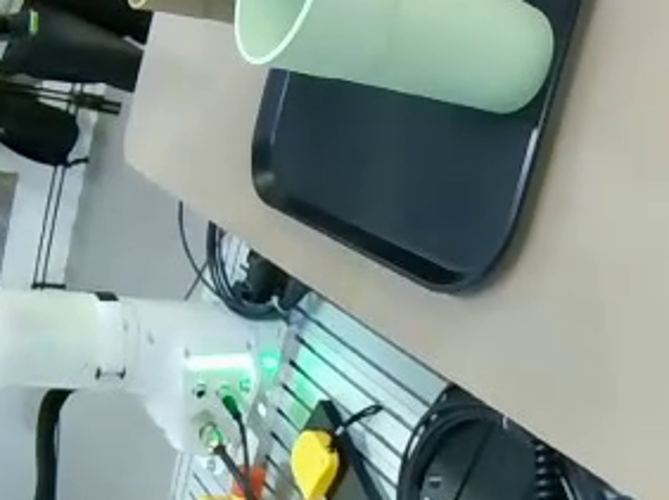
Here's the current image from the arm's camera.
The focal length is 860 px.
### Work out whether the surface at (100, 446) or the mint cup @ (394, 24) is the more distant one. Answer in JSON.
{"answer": "surface at (100, 446)"}

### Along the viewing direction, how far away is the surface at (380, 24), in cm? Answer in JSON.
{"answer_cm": 39.8}

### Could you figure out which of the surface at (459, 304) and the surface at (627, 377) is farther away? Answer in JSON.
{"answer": "surface at (459, 304)"}

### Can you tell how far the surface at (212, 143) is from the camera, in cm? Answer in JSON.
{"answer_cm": 85.2}

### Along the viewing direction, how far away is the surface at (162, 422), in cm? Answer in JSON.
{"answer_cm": 98.7}

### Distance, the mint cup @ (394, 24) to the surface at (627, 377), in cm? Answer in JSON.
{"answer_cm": 20.4}

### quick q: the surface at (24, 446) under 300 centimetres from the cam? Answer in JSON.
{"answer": false}

